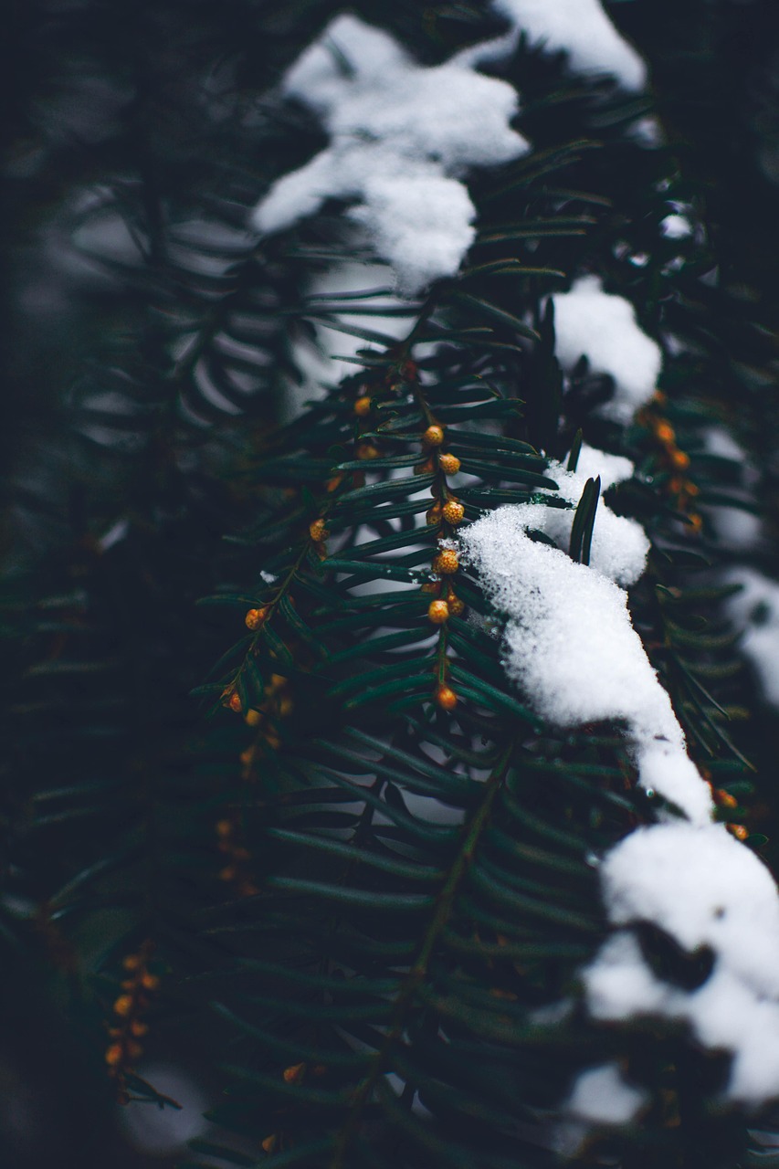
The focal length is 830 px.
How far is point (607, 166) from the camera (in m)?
0.187
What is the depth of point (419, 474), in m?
0.149
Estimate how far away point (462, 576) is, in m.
0.142
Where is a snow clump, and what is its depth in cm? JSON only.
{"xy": [584, 630], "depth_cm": 13.6}
